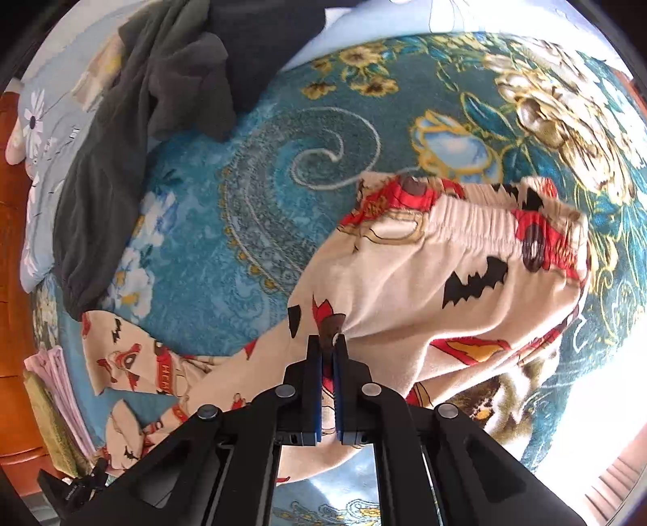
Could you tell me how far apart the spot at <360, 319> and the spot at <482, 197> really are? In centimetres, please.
11.7 cm
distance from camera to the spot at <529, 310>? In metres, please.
0.113 m
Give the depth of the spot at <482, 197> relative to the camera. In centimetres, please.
13.7 cm
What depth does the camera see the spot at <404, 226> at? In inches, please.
5.5 in
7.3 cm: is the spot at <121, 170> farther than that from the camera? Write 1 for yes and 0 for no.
1
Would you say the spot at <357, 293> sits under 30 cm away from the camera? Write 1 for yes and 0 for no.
1
